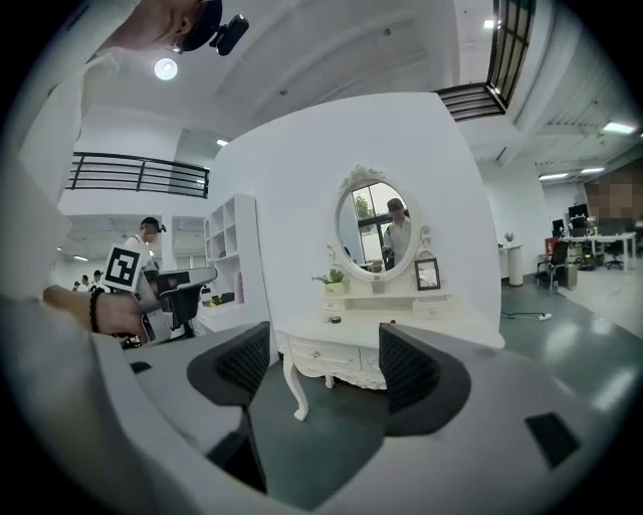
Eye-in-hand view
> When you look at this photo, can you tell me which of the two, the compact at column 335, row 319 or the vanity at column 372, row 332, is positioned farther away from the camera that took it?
the compact
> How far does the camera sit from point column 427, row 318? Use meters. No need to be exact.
0.55 m
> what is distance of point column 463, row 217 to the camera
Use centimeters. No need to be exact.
62 cm
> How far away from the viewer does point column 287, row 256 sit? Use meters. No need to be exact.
1.35 m
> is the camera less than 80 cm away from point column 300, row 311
no
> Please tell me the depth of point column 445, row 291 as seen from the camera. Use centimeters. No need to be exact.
59 cm
